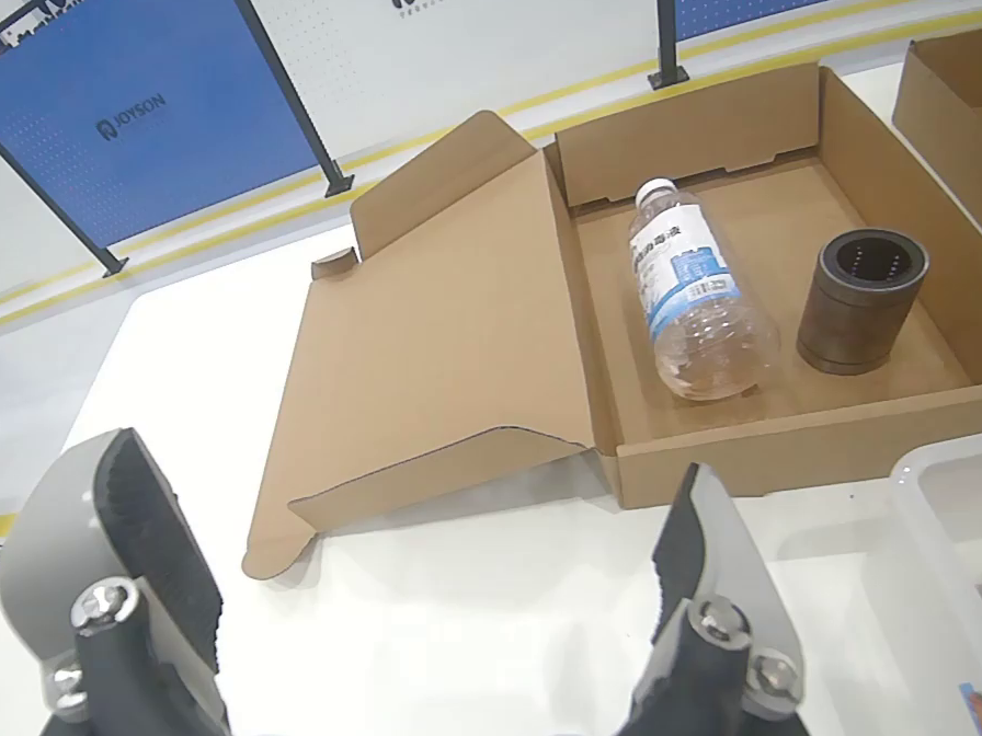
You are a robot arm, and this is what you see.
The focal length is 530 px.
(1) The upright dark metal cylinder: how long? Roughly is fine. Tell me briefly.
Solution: The length of the upright dark metal cylinder is about 3 inches.
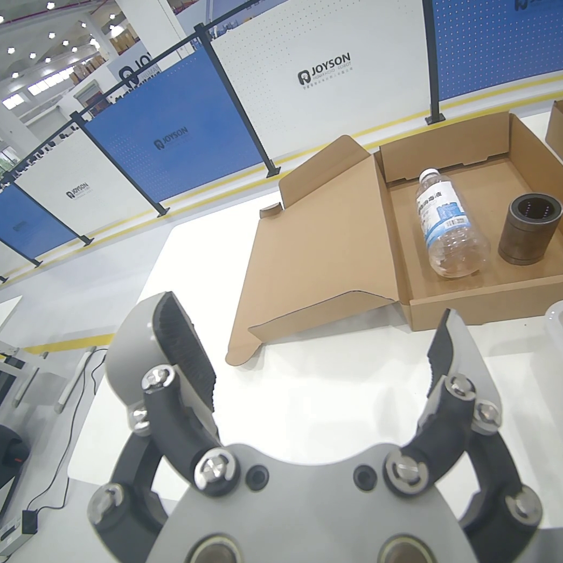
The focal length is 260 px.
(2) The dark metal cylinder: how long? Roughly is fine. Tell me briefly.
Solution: The length of the dark metal cylinder is about 3 inches.
